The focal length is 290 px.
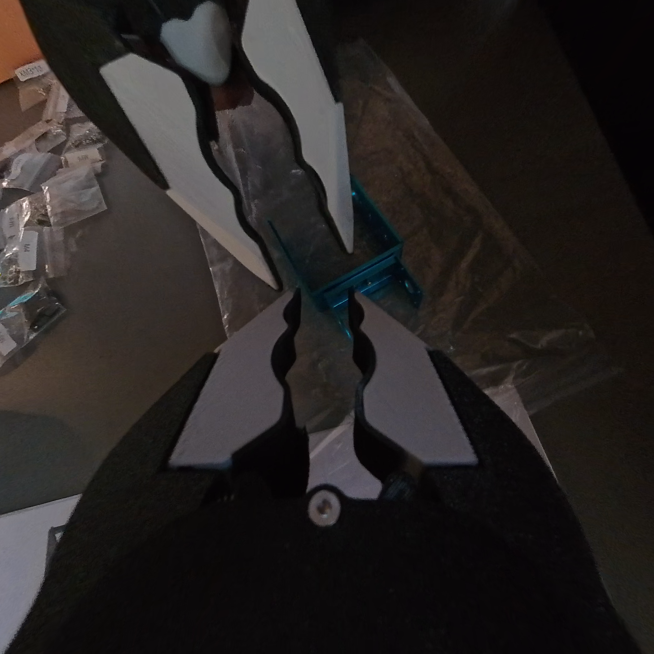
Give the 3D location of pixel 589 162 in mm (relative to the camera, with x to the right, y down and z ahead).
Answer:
(157, -99, 171)

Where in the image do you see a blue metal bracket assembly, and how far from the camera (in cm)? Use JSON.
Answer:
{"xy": [361, 273], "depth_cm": 14.7}

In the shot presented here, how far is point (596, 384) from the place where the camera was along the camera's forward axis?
0.14 m

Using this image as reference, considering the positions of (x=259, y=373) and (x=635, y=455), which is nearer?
(x=259, y=373)

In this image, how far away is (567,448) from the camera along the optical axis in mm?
133

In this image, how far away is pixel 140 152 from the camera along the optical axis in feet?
0.36

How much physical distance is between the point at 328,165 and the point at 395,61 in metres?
0.17

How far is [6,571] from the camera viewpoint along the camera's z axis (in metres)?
0.16

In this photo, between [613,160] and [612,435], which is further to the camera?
[613,160]

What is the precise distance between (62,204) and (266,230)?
0.17m

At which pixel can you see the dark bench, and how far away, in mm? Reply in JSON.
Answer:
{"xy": [132, 310], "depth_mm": 192}

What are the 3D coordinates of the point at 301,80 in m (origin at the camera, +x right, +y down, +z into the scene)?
(-0.010, -0.095, 0.109)

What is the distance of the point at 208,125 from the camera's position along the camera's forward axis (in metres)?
0.13

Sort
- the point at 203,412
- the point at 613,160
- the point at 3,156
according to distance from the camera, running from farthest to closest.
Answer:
1. the point at 3,156
2. the point at 613,160
3. the point at 203,412

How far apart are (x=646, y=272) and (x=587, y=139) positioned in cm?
9.2

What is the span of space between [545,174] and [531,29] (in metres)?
0.13

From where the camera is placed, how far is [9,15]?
257mm

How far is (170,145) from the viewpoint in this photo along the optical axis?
0.11m

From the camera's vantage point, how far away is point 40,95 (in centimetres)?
27.9
